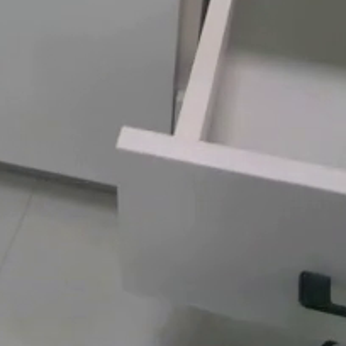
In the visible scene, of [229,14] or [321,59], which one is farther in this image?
[321,59]

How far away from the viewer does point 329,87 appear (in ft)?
2.074

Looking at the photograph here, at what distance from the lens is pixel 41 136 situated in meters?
0.787

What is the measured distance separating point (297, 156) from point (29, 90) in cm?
34.8

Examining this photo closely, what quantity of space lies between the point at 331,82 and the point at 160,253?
317mm

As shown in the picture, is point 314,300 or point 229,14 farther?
point 229,14

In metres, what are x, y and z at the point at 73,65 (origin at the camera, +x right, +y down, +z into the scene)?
(-0.119, -0.128, 0.653)

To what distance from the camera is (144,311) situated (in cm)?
85.4

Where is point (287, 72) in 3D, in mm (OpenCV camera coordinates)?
(127, -116, 640)

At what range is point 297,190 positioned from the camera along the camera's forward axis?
341 millimetres

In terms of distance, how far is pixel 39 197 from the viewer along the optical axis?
3.135 ft

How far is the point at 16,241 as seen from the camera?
91.1 cm

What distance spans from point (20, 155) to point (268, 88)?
0.400 metres

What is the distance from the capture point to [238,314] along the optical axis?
1.638ft

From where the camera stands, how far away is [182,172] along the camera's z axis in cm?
34.8

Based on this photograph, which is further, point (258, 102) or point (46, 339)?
point (46, 339)

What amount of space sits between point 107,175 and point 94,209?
132 mm
